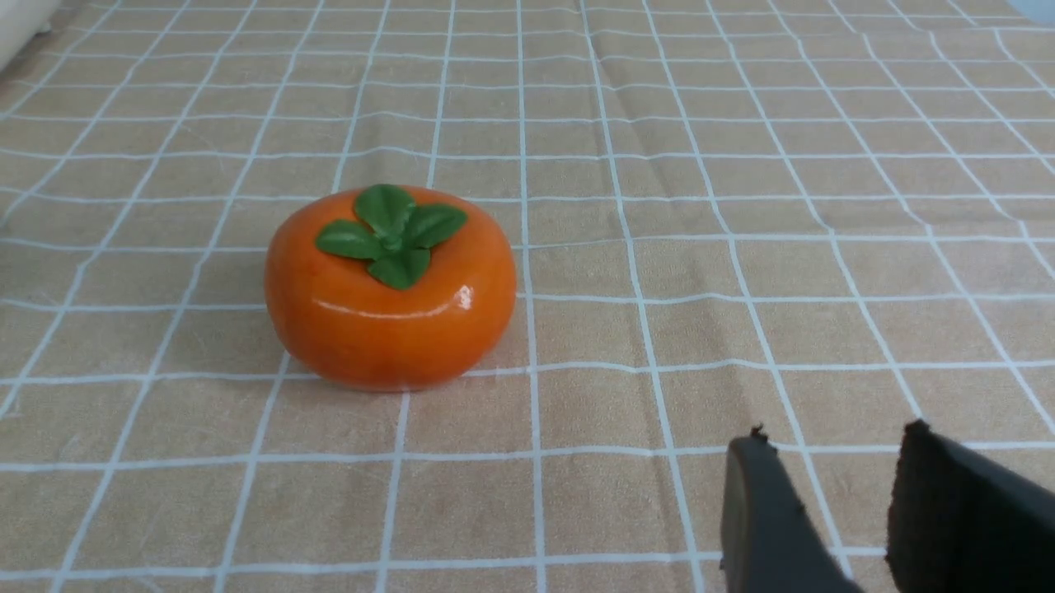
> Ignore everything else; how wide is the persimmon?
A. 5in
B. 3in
B.
